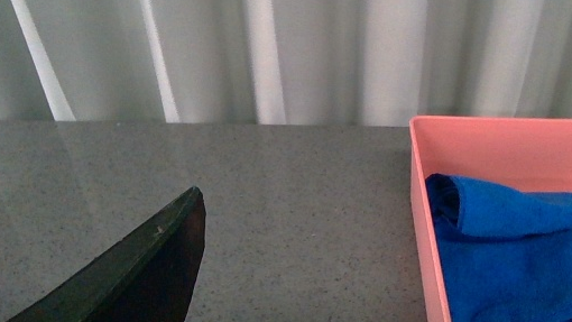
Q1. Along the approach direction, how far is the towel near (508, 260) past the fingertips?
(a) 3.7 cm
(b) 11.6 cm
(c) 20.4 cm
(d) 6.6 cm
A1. c

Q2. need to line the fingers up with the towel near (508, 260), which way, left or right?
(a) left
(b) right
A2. b

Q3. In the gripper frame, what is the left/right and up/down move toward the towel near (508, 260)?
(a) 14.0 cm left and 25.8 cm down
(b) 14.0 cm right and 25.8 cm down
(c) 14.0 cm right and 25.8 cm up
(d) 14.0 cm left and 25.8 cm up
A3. b

